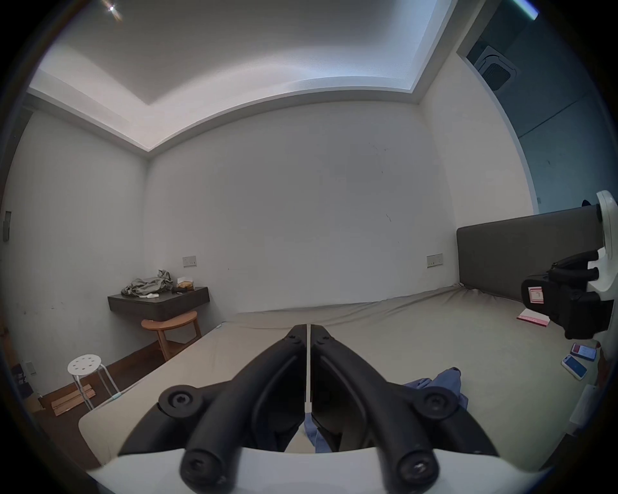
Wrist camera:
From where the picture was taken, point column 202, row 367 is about 614 millimeters away.
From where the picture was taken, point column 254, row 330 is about 1065 millimeters away.
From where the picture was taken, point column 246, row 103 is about 1308 millimeters away.
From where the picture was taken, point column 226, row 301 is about 1467 millimeters away.
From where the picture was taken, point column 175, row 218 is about 1520 millimeters away.
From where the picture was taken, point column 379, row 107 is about 1351 millimeters away.
